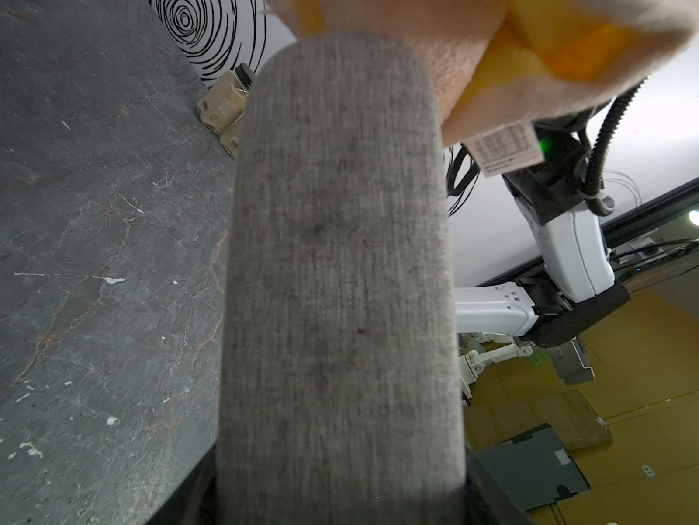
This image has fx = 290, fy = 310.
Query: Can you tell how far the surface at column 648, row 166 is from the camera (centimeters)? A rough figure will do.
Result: Looks like 59 centimeters.
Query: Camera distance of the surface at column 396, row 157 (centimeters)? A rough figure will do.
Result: That's 7 centimeters.
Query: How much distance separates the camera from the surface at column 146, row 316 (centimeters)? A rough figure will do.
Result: Its depth is about 25 centimeters.
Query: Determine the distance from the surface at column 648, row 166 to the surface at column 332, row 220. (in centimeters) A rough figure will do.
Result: roughly 80 centimeters
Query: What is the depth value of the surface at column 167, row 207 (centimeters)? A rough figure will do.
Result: Depth: 33 centimeters.
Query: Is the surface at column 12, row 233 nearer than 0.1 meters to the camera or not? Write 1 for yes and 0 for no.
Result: 0
